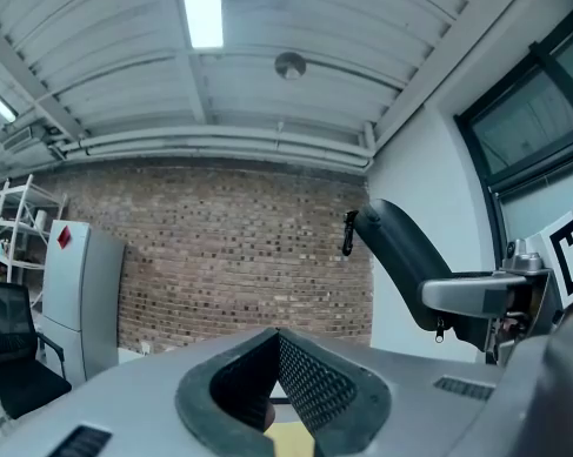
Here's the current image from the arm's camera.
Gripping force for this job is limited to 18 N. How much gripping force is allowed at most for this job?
18 N

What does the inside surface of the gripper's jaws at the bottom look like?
A grid of small raised bumps

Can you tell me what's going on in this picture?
A gripper's dark jaws are in the foreground of a room with a brick wall, a tall fridge-like cabinet, an office chair and, on the right, a black zippered item beside a metallic device.

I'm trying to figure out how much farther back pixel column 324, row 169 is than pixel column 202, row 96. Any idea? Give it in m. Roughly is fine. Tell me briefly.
0.7 meters.

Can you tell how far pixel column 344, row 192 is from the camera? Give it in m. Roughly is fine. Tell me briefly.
Estimated at 2.0 meters.

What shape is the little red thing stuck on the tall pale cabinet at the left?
It is a diamond shape.

